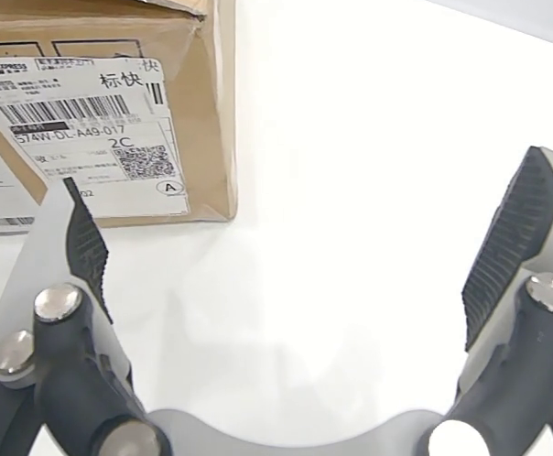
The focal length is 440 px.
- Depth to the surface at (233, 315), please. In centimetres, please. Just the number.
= 28.1
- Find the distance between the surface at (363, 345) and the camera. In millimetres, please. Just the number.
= 273
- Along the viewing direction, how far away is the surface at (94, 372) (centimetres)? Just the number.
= 7.8
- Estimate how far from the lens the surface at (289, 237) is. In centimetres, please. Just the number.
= 30.1
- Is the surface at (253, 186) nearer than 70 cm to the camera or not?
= yep
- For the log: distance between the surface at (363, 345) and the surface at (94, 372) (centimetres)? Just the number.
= 21.6
